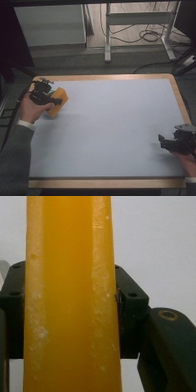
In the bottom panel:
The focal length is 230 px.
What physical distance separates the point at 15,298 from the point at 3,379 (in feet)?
0.11

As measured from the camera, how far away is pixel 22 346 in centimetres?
8.2

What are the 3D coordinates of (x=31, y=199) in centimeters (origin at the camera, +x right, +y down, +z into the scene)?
(-2.5, -3.6, 8.2)

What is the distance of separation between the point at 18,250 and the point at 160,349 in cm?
19.4

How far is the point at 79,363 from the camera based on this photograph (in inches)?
2.97

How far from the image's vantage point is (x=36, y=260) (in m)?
0.08

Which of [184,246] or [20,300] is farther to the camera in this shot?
[184,246]

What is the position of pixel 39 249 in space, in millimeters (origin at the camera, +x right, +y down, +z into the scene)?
(-21, -16, 79)

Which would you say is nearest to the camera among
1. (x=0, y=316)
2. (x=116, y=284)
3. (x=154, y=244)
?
(x=0, y=316)

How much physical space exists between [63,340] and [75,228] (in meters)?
0.04

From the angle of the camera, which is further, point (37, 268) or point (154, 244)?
point (154, 244)

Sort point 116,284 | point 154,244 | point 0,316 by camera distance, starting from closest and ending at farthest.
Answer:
point 0,316 < point 116,284 < point 154,244

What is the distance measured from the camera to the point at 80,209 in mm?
84

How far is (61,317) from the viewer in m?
0.08

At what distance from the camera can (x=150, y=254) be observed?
26.7 cm

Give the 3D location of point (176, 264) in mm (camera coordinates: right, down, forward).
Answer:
(85, -33, 272)

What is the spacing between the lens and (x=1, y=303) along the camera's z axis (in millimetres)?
77

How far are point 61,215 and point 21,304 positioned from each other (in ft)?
0.12

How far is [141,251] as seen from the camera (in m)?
0.27

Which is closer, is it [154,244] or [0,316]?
[0,316]

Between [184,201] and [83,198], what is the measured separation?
250 millimetres

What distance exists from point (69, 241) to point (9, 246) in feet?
0.55

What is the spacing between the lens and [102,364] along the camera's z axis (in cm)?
7.7
